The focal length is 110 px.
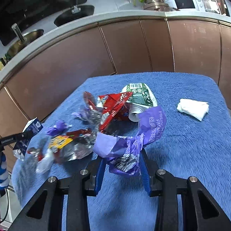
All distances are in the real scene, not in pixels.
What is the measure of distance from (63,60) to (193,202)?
1.988 feet

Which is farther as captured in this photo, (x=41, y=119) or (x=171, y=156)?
(x=41, y=119)

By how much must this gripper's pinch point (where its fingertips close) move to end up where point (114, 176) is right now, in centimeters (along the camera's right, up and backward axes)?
(-1.1, -4.9, -2.6)

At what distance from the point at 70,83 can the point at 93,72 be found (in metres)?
0.14

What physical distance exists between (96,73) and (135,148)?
555 mm

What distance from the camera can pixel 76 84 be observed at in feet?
1.78

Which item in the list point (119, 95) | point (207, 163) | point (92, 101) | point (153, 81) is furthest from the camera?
point (153, 81)

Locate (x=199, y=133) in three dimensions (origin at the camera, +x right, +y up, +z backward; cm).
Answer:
(14.8, -2.9, -14.8)

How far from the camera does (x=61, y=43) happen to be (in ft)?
1.29

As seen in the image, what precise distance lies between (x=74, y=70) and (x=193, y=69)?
2.833ft

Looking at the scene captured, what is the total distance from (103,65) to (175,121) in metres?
0.51

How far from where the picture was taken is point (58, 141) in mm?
175

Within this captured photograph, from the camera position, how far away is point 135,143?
10.1 centimetres

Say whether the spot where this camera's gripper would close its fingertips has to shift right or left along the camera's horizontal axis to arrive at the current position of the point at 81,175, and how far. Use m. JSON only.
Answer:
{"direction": "left", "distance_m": 0.035}

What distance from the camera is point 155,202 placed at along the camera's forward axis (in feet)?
0.34

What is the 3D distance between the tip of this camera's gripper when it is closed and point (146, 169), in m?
0.05

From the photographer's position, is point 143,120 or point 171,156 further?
point 171,156

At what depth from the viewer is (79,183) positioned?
0.06 m

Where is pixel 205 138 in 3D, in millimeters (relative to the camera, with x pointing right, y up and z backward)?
(154, -36, -137)

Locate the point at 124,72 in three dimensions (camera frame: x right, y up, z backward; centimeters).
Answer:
(5.6, 26.8, -65.4)

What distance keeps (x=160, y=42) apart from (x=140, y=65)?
0.28 meters

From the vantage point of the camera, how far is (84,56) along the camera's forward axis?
0.49m

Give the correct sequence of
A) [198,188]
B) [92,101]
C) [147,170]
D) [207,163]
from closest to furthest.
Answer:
1. [198,188]
2. [147,170]
3. [207,163]
4. [92,101]

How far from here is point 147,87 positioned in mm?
269

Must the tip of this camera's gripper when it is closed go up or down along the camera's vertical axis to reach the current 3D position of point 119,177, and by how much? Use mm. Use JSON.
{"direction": "down", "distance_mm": 49}

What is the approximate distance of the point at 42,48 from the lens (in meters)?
0.36

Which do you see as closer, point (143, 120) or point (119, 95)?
point (143, 120)
